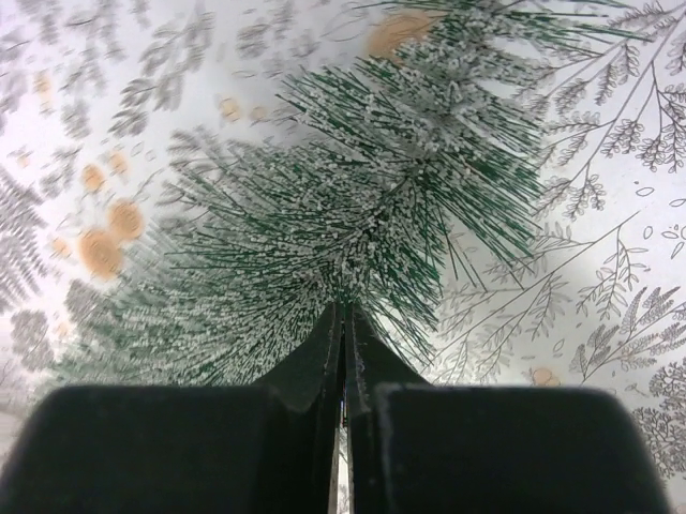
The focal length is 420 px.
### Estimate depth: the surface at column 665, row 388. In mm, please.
227

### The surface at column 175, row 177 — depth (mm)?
279

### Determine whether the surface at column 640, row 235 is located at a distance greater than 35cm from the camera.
Nope

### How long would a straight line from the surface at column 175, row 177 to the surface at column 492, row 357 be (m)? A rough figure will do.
0.23

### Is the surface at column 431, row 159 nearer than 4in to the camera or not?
Nope

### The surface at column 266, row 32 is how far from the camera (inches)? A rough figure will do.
9

